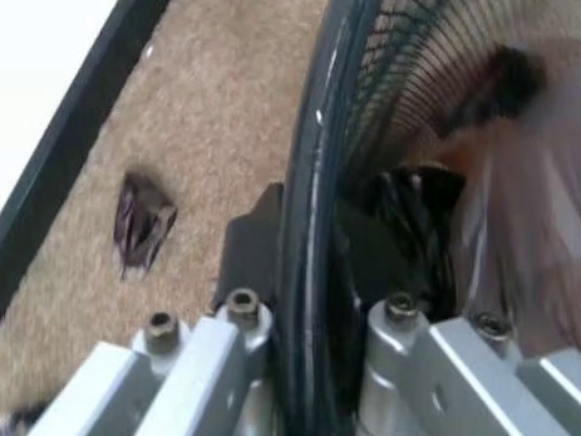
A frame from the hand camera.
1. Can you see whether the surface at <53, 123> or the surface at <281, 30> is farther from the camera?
The more distant is the surface at <281, 30>.
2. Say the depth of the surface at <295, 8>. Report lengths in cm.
Close to 37.0 cm.
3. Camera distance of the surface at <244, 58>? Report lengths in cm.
That's 37.0 cm.
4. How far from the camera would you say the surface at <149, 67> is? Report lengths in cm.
The camera is 36.7 cm from the surface at <149, 67>.
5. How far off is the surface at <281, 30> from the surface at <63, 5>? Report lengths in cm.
Around 18.0 cm.
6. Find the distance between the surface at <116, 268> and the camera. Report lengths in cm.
It's roughly 34.0 cm from the lens.
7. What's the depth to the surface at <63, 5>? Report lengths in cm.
It's 26.8 cm away.
